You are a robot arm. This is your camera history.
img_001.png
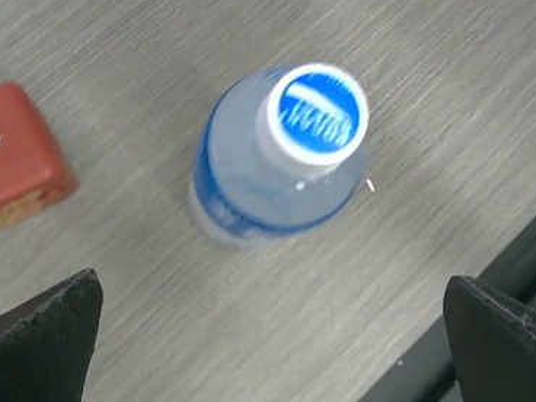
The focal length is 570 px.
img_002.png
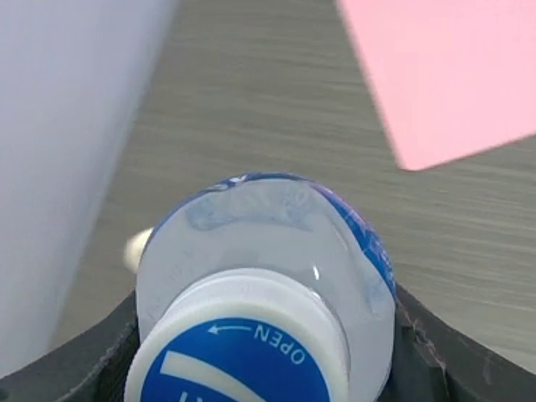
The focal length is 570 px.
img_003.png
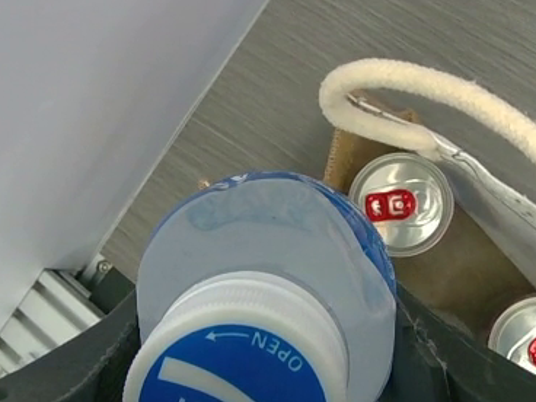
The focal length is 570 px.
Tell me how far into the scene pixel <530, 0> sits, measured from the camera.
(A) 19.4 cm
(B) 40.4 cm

(B) 40.4 cm

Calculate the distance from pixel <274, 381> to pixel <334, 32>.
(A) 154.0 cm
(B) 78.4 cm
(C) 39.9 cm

(C) 39.9 cm

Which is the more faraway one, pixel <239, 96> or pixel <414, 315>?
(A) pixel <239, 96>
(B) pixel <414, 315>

(A) pixel <239, 96>

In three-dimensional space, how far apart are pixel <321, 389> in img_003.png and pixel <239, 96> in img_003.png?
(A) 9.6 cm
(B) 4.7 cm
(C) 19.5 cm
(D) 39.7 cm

(D) 39.7 cm

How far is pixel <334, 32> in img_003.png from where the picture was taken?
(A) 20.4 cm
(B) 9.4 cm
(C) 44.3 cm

(C) 44.3 cm

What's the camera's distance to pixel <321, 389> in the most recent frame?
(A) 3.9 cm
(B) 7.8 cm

(B) 7.8 cm

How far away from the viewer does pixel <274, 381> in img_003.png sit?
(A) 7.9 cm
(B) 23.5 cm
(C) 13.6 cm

(A) 7.9 cm

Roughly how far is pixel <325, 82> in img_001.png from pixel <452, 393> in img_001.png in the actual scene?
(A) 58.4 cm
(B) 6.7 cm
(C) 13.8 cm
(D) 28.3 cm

(D) 28.3 cm

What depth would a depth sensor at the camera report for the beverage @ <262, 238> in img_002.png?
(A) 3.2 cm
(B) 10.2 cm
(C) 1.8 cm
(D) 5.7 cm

(B) 10.2 cm

